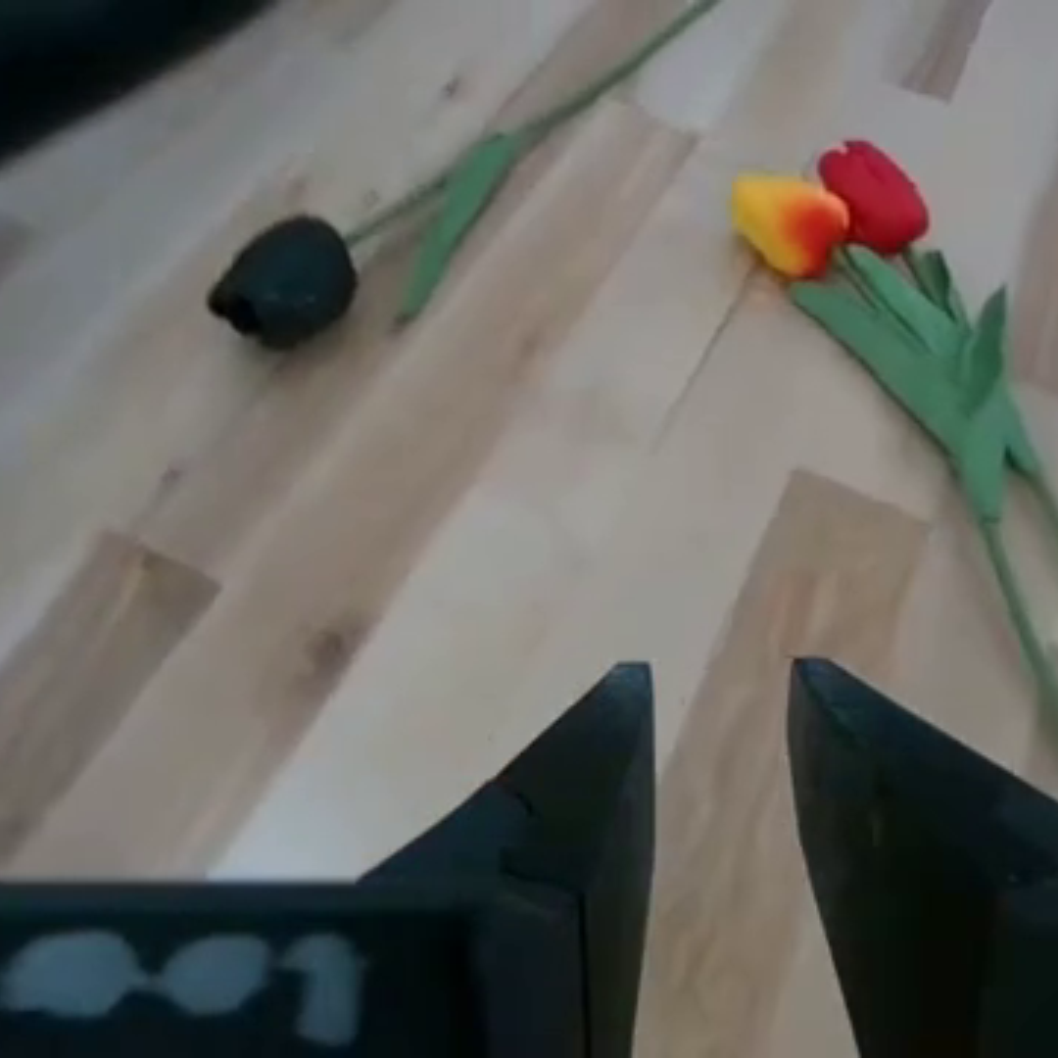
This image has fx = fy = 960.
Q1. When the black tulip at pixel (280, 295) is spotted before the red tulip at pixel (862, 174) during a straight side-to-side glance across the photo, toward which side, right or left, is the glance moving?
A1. right

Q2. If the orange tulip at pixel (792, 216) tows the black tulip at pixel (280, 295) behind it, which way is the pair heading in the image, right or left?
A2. right

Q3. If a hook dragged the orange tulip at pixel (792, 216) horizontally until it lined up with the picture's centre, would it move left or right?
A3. left

